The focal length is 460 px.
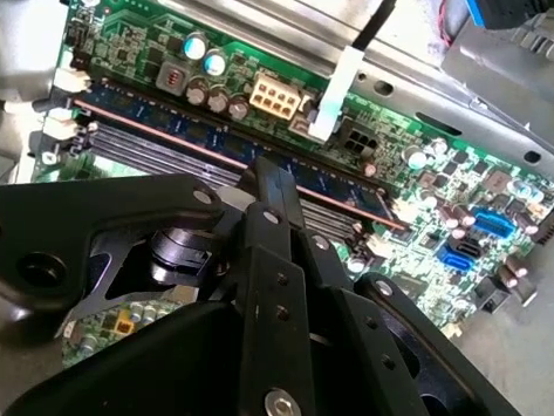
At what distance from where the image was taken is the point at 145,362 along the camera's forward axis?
68 mm

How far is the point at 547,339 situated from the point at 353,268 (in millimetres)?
96

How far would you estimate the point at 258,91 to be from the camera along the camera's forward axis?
0.592ft

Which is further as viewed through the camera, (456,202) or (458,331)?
(458,331)

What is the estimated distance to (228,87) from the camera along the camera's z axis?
0.618ft

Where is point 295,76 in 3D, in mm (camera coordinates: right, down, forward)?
(8, -54, 191)

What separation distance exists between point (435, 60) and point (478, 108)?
3.1 cm

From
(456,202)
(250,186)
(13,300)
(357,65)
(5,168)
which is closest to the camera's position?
(13,300)

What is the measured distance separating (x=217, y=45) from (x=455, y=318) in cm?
19.9

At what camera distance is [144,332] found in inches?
2.94

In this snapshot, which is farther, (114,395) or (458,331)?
(458,331)

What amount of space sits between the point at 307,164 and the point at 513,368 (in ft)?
0.492

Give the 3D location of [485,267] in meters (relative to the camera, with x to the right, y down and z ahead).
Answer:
(0.110, 0.032, 0.252)

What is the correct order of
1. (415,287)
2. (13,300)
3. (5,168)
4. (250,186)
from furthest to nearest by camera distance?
(415,287) → (5,168) → (250,186) → (13,300)

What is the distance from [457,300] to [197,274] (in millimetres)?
198

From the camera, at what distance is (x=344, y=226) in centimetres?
22.3

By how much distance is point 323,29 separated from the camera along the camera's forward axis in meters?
0.195

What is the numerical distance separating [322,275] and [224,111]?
101mm

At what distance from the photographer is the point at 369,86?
205 mm

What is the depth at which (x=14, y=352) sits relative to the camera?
63 mm

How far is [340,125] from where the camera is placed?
182mm

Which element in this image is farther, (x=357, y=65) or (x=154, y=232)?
(x=357, y=65)

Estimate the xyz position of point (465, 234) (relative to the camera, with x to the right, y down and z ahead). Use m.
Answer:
(0.094, 0.013, 0.237)
